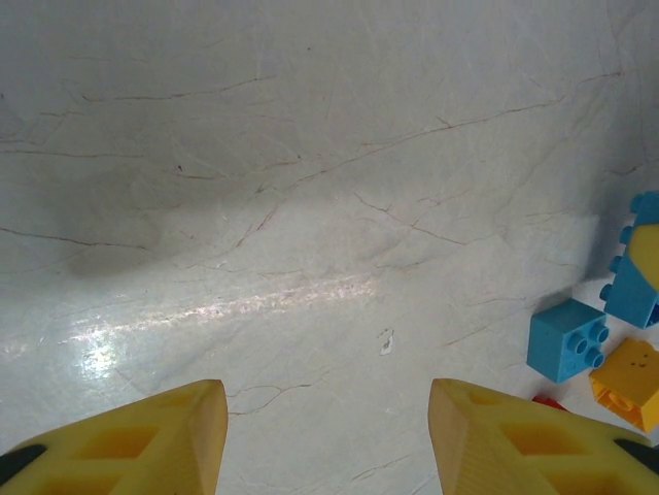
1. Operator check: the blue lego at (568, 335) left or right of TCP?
right
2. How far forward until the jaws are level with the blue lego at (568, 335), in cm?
9.0
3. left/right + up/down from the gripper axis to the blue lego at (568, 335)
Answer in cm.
right: 12.0; down: 5.3
